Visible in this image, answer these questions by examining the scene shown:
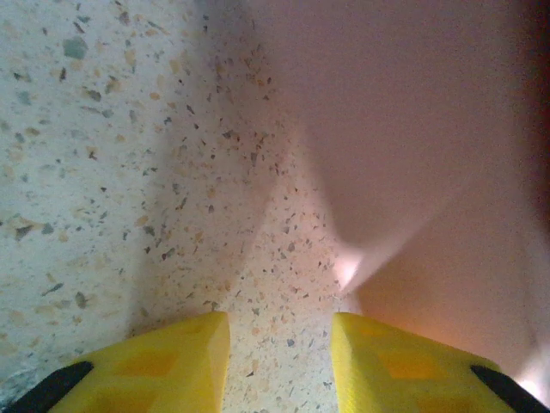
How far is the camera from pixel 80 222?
7.3cm

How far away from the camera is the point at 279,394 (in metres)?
0.120

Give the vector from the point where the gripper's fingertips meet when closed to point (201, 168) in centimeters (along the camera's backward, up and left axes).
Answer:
(-0.1, 4.5, 2.2)

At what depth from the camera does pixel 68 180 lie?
0.232 feet

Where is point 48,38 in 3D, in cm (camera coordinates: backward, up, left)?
(-6.7, 3.4, 4.6)

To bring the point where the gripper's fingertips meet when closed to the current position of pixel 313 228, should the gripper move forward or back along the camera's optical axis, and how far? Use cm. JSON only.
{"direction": "forward", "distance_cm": 3.8}

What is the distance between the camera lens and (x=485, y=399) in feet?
0.172

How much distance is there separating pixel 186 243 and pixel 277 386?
0.215ft

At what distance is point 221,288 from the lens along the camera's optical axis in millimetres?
100

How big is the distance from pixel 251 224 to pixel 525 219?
111mm

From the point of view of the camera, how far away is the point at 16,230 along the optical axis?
0.212 ft

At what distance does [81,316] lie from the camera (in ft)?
0.240

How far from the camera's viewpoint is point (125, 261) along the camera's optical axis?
80 millimetres

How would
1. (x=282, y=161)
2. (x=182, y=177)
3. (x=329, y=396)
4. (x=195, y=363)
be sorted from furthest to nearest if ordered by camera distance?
(x=329, y=396)
(x=282, y=161)
(x=182, y=177)
(x=195, y=363)

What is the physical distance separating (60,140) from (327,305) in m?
0.111

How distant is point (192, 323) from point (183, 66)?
6.6 cm

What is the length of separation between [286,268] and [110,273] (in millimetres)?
61

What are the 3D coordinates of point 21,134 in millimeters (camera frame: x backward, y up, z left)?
(-65, 14, 50)

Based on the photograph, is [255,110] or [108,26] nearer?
[108,26]

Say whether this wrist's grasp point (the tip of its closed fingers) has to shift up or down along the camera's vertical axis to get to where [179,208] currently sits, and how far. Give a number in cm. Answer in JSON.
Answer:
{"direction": "up", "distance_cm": 3.4}

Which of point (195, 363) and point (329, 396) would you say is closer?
point (195, 363)

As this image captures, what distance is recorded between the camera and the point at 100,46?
0.244 feet

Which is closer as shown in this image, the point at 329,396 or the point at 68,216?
the point at 68,216

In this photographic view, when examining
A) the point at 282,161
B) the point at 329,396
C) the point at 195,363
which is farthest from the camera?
the point at 329,396

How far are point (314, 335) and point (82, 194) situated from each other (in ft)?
0.328

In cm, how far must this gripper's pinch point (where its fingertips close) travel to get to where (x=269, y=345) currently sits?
2.6

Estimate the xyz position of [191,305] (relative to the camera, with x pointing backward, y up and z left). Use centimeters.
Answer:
(-9.3, -2.8, 2.3)
